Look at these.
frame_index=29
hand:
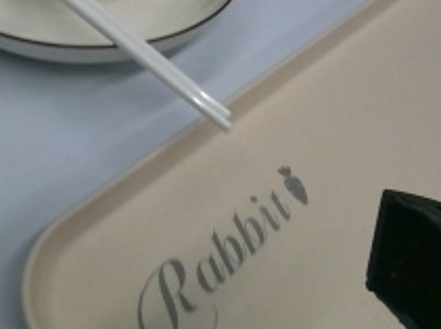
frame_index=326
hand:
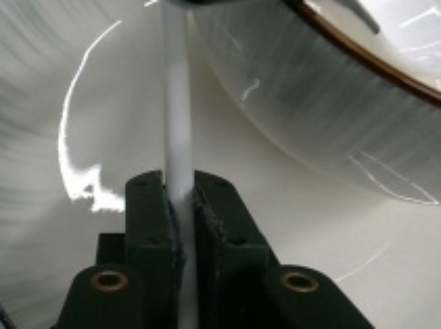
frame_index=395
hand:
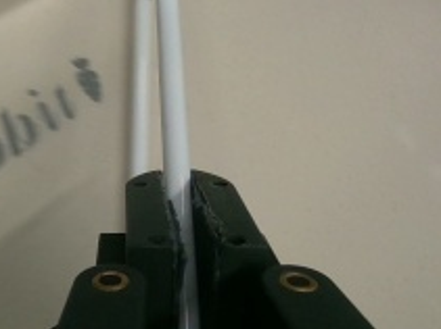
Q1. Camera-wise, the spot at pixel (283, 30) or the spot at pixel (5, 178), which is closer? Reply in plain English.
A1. The spot at pixel (5, 178) is nearer the lens.

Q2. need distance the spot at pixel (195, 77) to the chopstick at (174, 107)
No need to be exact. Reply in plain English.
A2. Around 3 in, point to point.

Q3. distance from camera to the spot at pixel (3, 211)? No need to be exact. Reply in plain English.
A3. Close to 5 in.

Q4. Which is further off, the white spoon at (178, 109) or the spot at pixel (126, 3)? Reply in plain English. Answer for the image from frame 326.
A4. That would be the spot at pixel (126, 3).

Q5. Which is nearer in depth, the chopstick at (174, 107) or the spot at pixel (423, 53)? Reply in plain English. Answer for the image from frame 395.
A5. That's the chopstick at (174, 107).

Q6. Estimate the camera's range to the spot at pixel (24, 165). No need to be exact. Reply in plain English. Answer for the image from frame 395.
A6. 6 in or so.

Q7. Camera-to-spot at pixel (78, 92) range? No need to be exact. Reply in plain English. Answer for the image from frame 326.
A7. 5 in from the camera.

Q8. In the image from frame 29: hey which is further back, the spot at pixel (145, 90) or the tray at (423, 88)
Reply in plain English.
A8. The tray at (423, 88) is farther.

